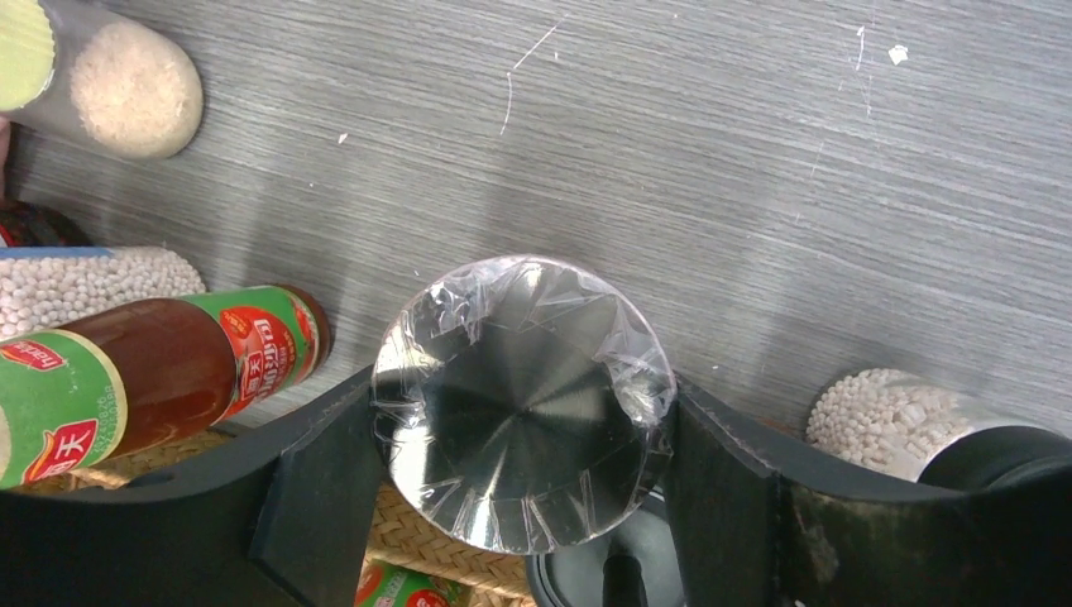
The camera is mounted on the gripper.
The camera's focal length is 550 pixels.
The real width of the silver-lidded shaker is roughly 66mm.
Along the camera's viewing axis, the silver-lidded shaker is 117mm out.
